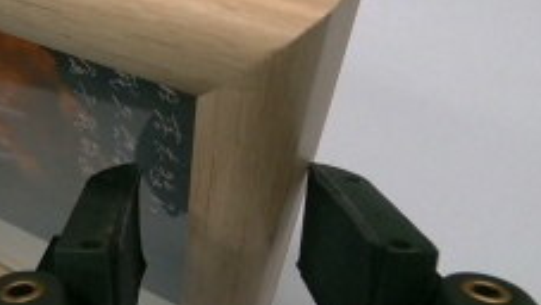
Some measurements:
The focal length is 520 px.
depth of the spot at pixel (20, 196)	0.12 m
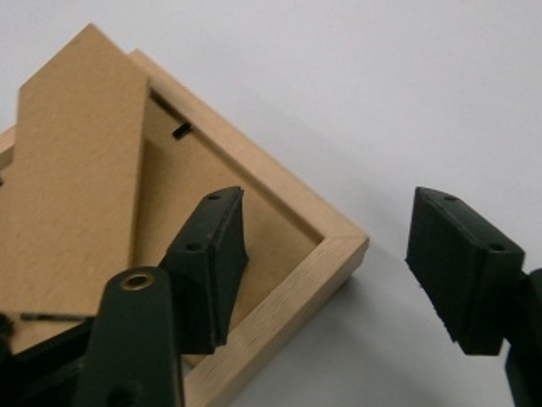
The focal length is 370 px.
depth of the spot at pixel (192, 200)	0.12 m
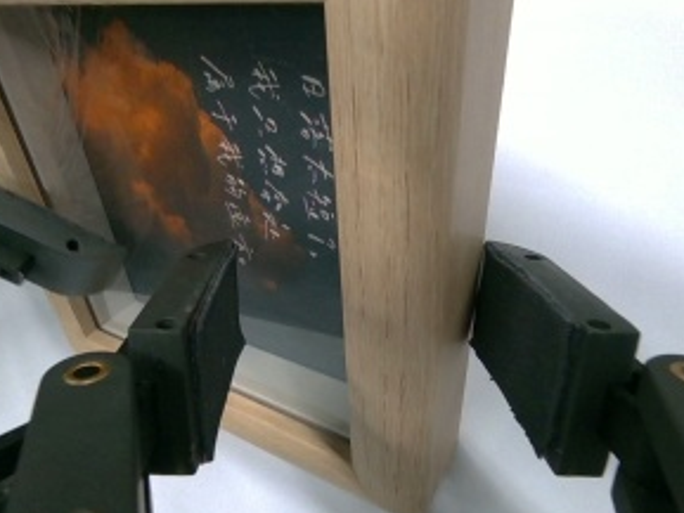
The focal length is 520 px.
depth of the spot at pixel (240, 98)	0.09 m
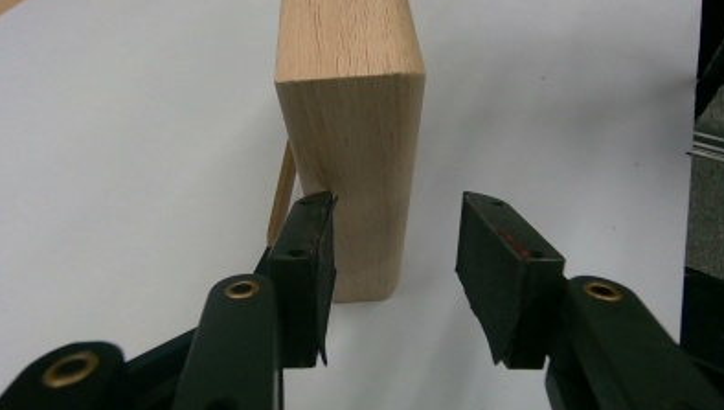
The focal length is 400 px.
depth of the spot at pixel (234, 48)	0.28 m
